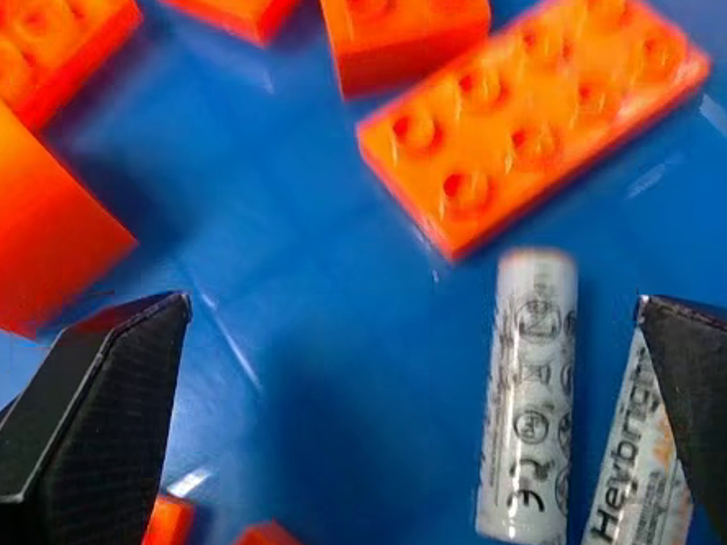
Set the gripper width for the orange plastic block: how wide is it? I'd say 1.2 inches.
wondering how long the orange plastic block is Maybe 2.5 inches.
For this image, determine the depth of the orange plastic block. 4.8 inches from the camera.
